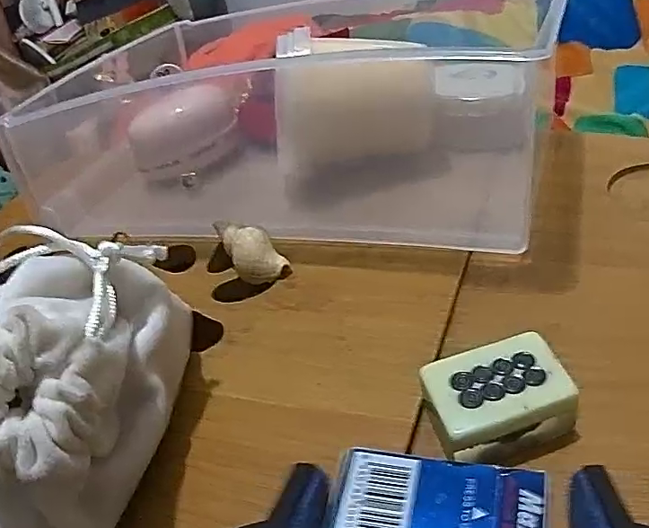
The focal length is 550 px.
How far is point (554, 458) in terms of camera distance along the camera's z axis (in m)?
0.122

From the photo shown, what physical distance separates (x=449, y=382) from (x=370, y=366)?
0.034m

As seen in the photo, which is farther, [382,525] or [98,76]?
[98,76]

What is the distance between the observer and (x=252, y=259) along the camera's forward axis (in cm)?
20.4

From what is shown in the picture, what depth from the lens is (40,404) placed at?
0.102 metres

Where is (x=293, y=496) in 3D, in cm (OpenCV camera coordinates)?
(-0.7, 4.2, 9.7)

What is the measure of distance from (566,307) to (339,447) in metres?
0.085

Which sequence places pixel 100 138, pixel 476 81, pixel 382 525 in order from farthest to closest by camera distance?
pixel 100 138, pixel 476 81, pixel 382 525

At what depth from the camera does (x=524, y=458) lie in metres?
0.124

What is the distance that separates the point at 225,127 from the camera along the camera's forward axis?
0.196m

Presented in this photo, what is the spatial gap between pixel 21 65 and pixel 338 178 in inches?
76.55

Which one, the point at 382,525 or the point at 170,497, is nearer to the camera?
the point at 382,525

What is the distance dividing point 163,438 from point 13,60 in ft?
6.500

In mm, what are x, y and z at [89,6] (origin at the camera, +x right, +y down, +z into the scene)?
(-815, -861, 1591)

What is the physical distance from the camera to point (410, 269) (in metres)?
0.191

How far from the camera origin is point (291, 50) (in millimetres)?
229

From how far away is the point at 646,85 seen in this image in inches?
22.33

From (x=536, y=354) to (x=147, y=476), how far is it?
4.39 inches

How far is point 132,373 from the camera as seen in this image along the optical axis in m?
0.133

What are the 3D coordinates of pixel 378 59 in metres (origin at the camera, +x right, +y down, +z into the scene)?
(0.014, -0.061, 0.158)

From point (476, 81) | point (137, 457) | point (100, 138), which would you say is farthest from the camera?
point (100, 138)

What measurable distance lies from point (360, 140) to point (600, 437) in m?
0.117

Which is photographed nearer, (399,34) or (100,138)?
(100,138)
